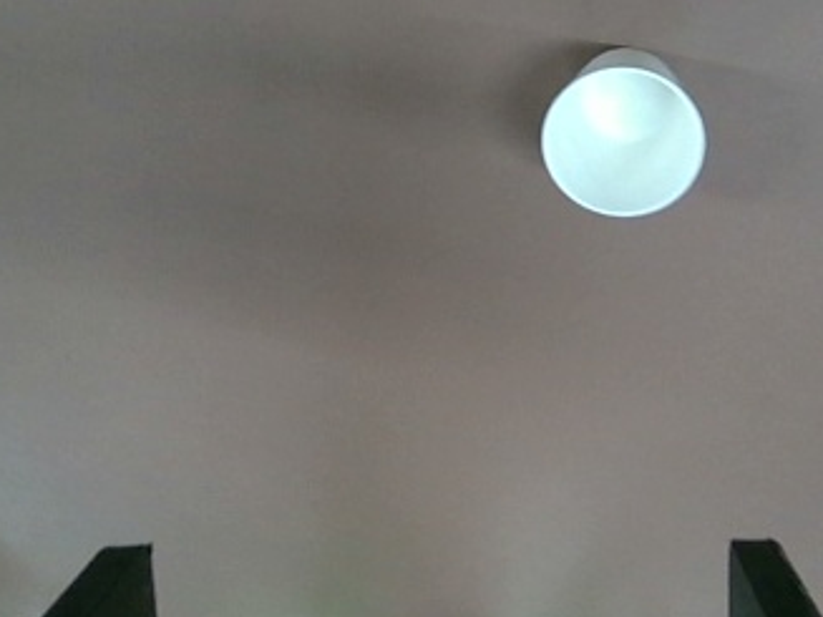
- offset from gripper axis to the cup: 71 mm right, 55 mm up
- the cup forward offset from the jaw tips along the approach axis: 337 mm
